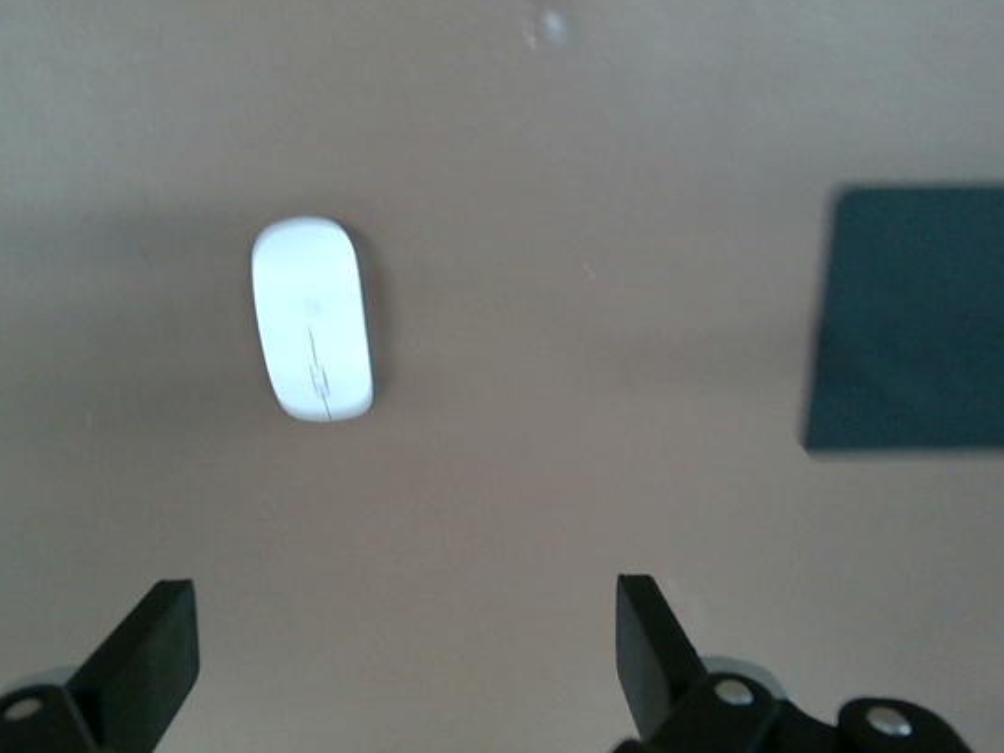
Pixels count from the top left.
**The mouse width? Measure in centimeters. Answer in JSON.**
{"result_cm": 5.9}

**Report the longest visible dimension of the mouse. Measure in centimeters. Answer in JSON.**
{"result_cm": 11.8}

